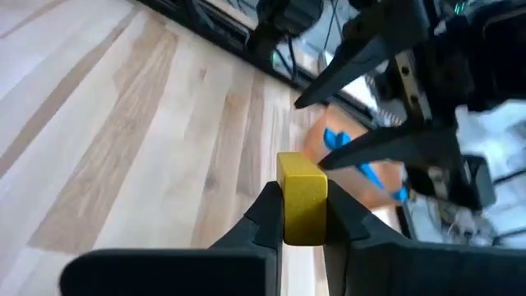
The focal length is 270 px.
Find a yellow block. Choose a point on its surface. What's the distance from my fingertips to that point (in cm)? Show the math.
Where the fingertips would meet: pixel (292, 194), depth ≈ 10.9 cm
Yellow block: pixel (302, 179), depth ≈ 8.9 cm
Ahead = object depth − fingertip depth = 8.9 − 10.9 = -2.0 cm
Right of the fingertips ≈ 0.1 cm
Down from the fingertips ≈ -0.8 cm
Total distance = √(ahead² + right² + down²) = √((-2.0)² + 0.1² + (-0.8)²) = 2.2 cm
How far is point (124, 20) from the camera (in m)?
0.41
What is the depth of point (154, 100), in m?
0.36
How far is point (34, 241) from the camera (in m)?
0.22
